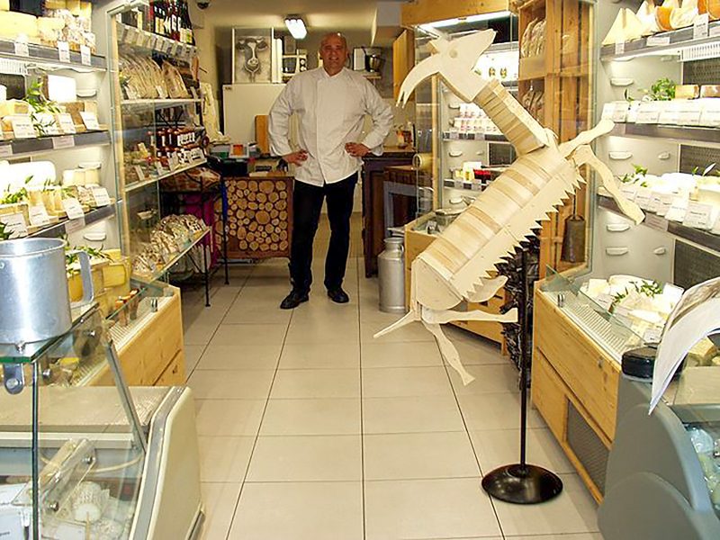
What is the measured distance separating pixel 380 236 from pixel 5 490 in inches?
219

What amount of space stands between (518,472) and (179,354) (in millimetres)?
1644

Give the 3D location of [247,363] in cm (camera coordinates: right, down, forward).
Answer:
(-66, 54, 484)

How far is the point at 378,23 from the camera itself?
30.3 feet

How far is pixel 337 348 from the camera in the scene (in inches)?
201

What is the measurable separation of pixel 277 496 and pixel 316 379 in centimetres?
141

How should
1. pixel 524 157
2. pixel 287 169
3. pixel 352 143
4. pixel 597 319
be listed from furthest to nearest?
pixel 287 169, pixel 352 143, pixel 597 319, pixel 524 157

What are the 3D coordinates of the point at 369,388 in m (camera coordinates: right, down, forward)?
(0.05, 0.62, 4.35)

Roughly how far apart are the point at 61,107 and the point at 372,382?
2.07m

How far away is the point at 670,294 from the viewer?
3113mm

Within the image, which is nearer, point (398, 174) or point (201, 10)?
point (398, 174)

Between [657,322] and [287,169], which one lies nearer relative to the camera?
[657,322]

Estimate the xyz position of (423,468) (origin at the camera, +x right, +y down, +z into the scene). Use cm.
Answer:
(26, 80, 335)

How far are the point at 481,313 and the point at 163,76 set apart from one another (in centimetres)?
401

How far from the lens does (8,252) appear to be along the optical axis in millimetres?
1862

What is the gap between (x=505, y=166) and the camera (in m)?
5.28

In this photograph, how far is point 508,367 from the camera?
15.1 ft

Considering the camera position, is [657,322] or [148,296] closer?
[657,322]

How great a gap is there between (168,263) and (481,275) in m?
3.01

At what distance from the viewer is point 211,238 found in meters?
6.95

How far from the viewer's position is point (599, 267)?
379 centimetres

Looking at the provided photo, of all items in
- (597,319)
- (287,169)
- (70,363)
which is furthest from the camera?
(287,169)

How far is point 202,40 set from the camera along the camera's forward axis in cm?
1058
